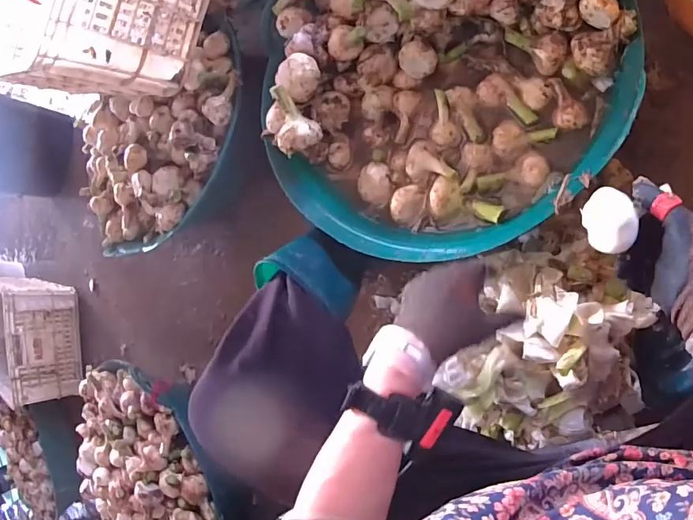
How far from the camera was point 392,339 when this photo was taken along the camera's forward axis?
0.392 m

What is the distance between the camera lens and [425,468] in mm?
505

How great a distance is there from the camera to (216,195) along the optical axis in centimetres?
104.1

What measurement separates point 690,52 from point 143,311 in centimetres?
134.0

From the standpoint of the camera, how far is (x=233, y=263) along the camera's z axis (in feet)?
3.396

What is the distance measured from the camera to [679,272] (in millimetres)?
308

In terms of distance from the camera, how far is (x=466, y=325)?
16.00 inches

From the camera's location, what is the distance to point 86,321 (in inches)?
57.29

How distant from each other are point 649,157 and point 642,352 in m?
0.281

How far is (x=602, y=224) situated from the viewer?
0.349 m

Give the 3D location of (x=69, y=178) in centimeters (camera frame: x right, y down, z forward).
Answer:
(-98.0, -26.0, 147.8)

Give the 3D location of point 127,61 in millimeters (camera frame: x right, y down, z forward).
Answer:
(-344, -280, 634)

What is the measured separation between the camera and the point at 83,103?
5.151 ft

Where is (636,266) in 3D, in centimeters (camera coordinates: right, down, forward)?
(24.2, 0.6, 36.0)
